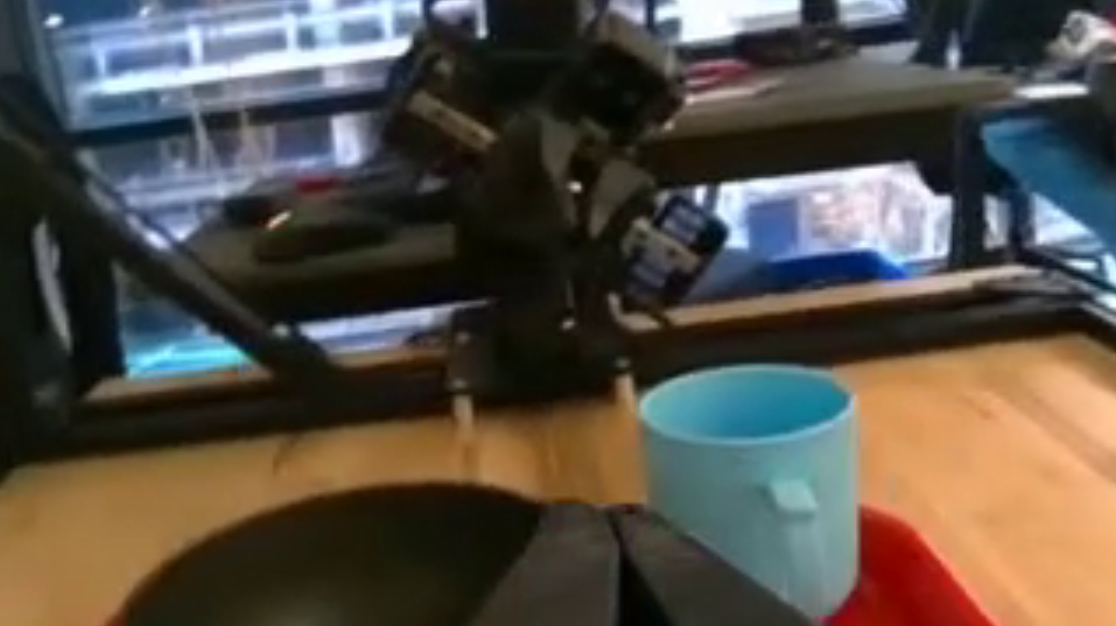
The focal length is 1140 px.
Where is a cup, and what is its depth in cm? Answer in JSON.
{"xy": [753, 480], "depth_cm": 41.7}
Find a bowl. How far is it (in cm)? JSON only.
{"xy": [309, 620], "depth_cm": 41.1}
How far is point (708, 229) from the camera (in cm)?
59.8
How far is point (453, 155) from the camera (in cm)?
57.4
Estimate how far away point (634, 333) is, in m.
0.819
